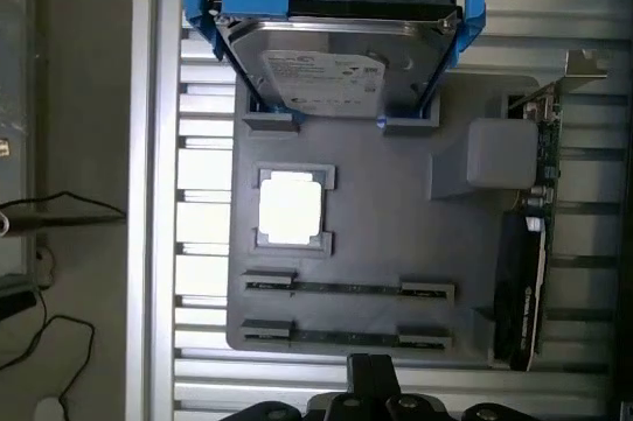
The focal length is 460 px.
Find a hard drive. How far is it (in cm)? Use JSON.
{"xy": [329, 63], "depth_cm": 21.9}
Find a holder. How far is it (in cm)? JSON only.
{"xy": [370, 239], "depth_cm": 32.9}
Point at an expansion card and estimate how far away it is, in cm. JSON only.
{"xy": [522, 285], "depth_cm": 25.6}
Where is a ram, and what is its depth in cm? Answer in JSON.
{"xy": [347, 335], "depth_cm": 33.2}
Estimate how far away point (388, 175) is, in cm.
32.7
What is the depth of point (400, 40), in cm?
18.9
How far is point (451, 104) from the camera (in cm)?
32.5
